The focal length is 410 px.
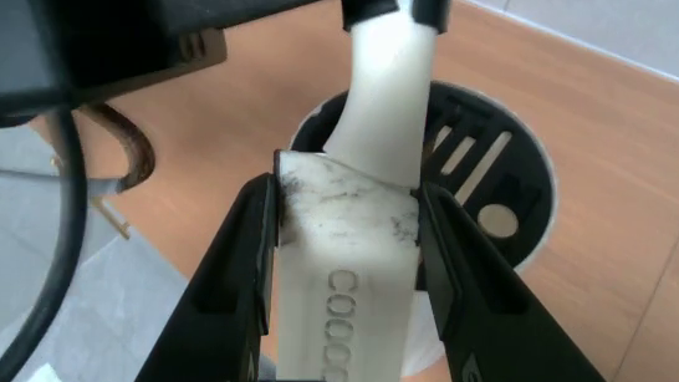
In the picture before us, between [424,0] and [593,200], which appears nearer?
[424,0]

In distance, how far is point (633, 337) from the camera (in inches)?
14.20

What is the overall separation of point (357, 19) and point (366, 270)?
0.07 metres

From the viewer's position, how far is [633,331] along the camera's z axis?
0.36 m

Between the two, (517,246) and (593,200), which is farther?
(593,200)

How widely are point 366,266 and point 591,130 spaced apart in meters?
0.50

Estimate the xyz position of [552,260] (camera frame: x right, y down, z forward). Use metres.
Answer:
(0.207, 0.068, 0.405)

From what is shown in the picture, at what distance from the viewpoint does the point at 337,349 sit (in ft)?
0.40

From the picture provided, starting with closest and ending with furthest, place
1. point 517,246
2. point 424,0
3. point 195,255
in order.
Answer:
point 424,0 < point 517,246 < point 195,255

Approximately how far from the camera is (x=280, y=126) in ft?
1.70

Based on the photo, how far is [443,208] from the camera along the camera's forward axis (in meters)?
0.11

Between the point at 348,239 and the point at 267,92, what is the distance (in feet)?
1.57

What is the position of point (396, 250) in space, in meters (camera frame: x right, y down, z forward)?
(0.016, 0.017, 0.116)

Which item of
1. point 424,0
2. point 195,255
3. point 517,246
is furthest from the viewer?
point 195,255

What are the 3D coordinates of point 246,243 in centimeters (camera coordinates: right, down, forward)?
(-2.2, 1.3, 9.6)

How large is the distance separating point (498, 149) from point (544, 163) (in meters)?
0.02

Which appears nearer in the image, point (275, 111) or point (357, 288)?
point (357, 288)

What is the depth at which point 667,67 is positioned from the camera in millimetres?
555

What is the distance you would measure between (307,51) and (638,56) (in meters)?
0.45

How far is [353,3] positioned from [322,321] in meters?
0.09

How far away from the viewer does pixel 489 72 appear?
22.58 inches

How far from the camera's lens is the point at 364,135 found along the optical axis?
116 millimetres

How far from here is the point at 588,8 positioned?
0.57 m
